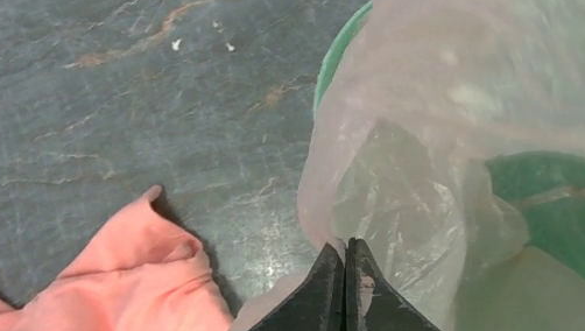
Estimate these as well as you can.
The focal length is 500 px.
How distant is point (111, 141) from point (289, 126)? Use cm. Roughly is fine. 16 centimetres
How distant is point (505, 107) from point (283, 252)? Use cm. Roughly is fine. 29 centimetres
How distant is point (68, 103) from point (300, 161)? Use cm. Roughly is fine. 21 centimetres
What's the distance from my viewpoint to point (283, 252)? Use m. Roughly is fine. 0.44 metres
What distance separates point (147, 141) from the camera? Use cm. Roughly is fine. 46 centimetres
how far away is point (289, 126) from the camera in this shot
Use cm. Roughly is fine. 44 centimetres
